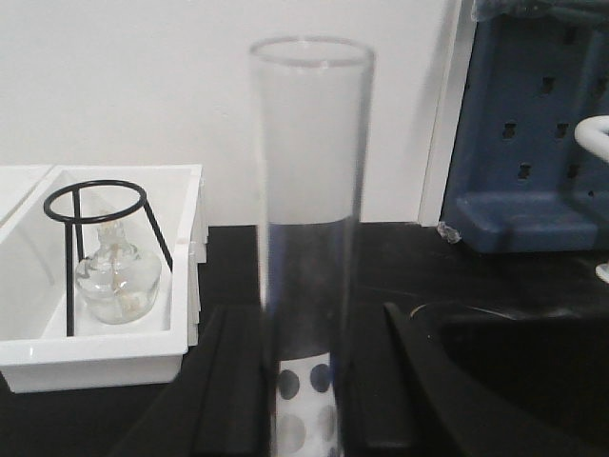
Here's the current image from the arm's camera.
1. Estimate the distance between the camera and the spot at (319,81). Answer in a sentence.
I'd estimate 3.1 inches.
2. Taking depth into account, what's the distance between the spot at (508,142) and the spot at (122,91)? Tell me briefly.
About 18.3 inches apart.
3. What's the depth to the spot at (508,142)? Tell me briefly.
23.1 inches from the camera.
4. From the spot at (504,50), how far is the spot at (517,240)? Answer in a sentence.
It comes to 8.5 inches.
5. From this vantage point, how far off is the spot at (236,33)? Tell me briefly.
About 20.7 inches.
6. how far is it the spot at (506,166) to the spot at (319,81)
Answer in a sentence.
That's roughly 23.0 inches.
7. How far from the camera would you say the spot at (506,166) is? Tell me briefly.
Maybe 23.7 inches.
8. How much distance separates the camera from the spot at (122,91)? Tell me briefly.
Depth: 21.3 inches.
